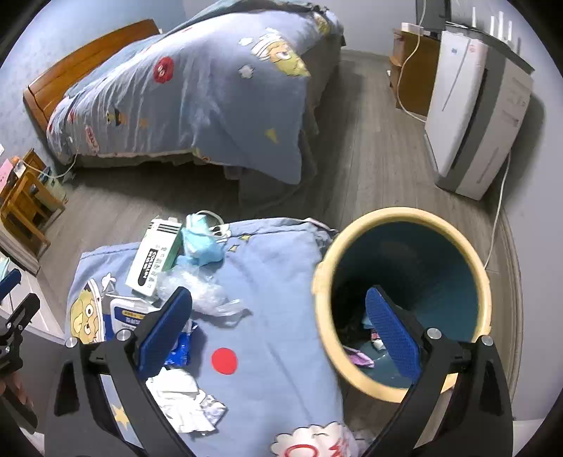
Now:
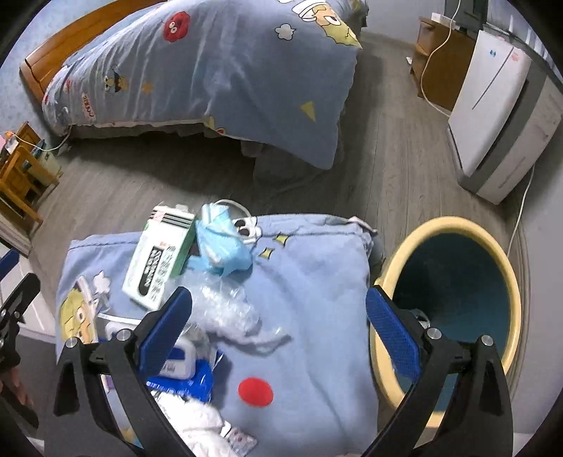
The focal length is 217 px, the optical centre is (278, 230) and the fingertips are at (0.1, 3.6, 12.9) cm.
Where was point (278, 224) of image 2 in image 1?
[244, 227]
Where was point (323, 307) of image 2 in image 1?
[278, 287]
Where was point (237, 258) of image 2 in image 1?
[210, 251]
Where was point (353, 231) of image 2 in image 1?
[304, 229]
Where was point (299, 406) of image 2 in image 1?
[260, 373]
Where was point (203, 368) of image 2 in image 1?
[183, 340]
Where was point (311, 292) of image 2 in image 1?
[268, 276]
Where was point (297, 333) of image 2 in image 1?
[256, 308]
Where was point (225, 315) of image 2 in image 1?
[198, 292]
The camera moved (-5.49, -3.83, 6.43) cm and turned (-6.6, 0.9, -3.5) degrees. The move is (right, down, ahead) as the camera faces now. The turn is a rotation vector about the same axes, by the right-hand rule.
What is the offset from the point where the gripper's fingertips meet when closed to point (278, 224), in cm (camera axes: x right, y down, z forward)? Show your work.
Match in image 1: (244, 227)
Lens distortion: small
Corrected for the turn = (244, 227) rotated by (6.6, -0.9, 3.5) degrees = (241, 200)
Disparity in x = 241 - 278 = -37 px
Pixels from centre = 241 - 278 = -37 px
Depth = (focal length * move right - pixels from centre * move ahead) / disparity = (217 * (-5.49) - (-37) * 6.43) / (-37) = (-1191.33 - (-237.91)) / (-37) = -953.42 / (-37) = 25.8 cm
Right of the camera = (x - centre x) * depth / focal length = (278 - 278) * 25.8 / 217 = 0.0 cm
Down from the camera = (y - centre y) * depth / focal length = (224 - 230) * 25.8 / 217 = -0.7 cm
From the fingertips = (right, down, depth) - fingertips = (0.0, -0.7, 25.8) - (0.1, 3.6, 12.9) = (-0.1, -4.3, 12.9) cm
Between the fingers? no
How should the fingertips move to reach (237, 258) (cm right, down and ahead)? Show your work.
Match in image 1: (210, 251)
Lens distortion: small
Corrected for the turn = (210, 251) rotated by (6.6, -0.9, 3.5) degrees = (206, 222)
Disparity in y = 222 - 258 = -36 px
Pixels from centre = 222 - 230 = -8 px
Depth = (focal length * move down - pixels from centre * move ahead) / disparity = (217 * (-3.83) - (-8) * 6.43) / (-36) = (-831.11 - (-51.44)) / (-36) = -779.67 / (-36) = 21.7 cm
Right of the camera = (x - centre x) * depth / focal length = (237 - 278) * 21.7 / 217 = -4.1 cm
Down from the camera = (y - centre y) * depth / focal length = (258 - 230) * 21.7 / 217 = 2.8 cm
From the fingertips = (right, down, depth) - fingertips = (-4.1, 2.8, 21.7) - (0.1, 3.6, 12.9) = (-4.2, -0.8, 8.8) cm
Between the fingers? no
